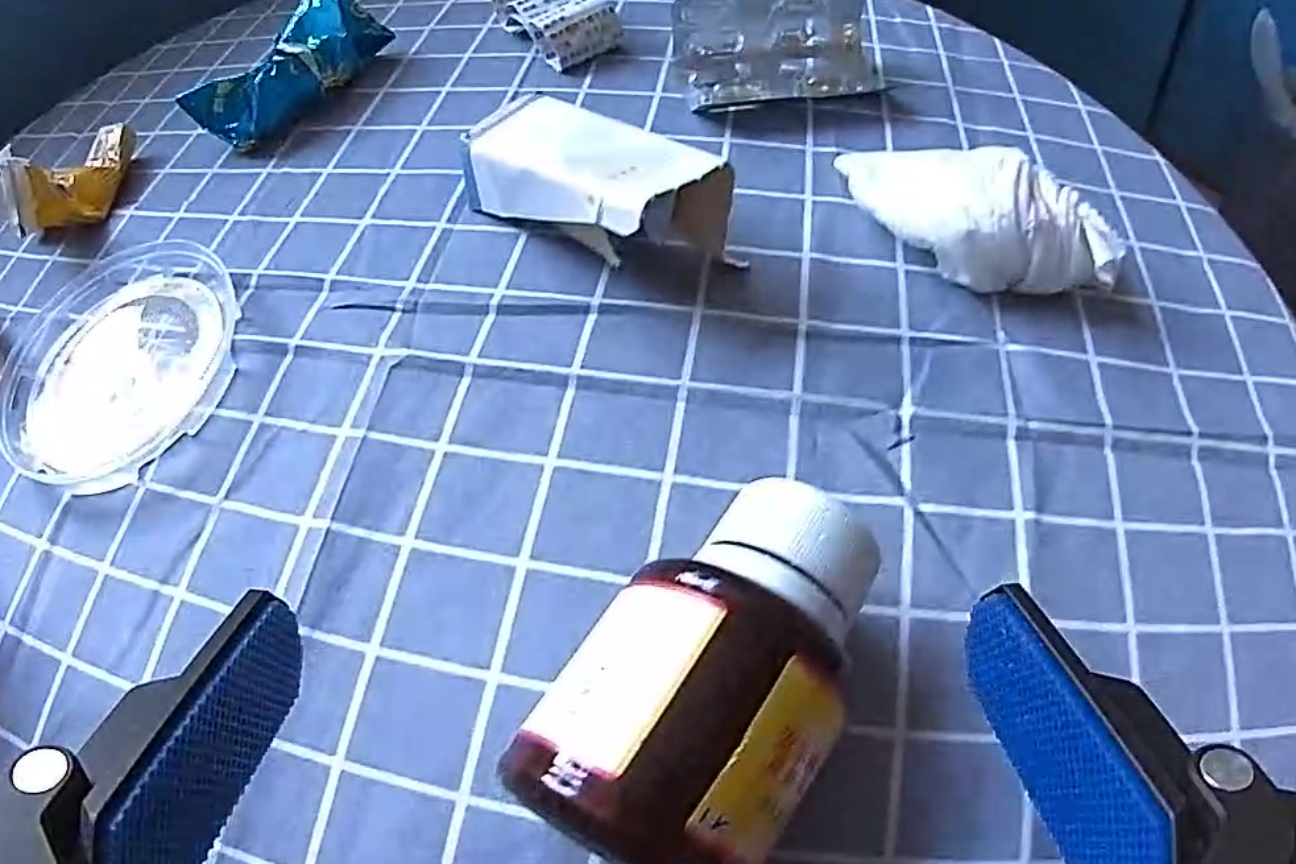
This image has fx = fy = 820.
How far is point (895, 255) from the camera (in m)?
0.218
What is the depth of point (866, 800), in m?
0.131
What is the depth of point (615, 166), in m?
0.195
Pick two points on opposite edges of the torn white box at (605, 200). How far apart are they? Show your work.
True size ≈ 3.5 cm
Endpoints: (588, 250), (632, 125)
Size in the image = √((632 − 588)² + (250 − 125)²) = 133 px
